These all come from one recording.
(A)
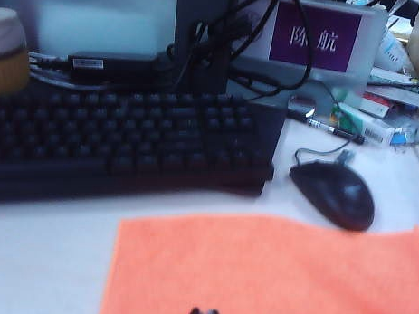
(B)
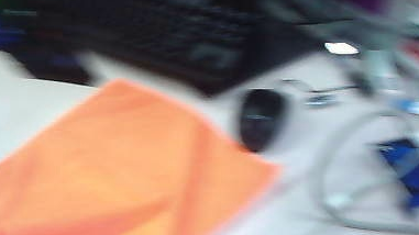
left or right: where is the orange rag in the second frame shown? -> left
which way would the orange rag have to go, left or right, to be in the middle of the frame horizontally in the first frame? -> left
